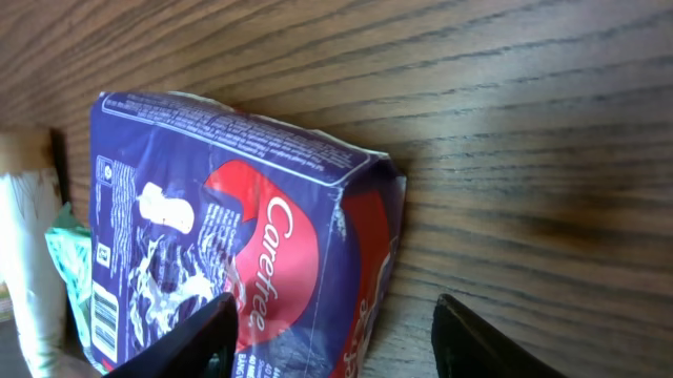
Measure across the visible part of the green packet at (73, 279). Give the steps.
True size ~ 9.1 cm
Opposite edges: (64, 204), (81, 343)
Size in pixels = sqrt((81 - 64)**2 + (343 - 204)**2) = 140 px
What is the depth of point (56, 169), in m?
0.25
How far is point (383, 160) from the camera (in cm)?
10.5
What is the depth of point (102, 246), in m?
0.14
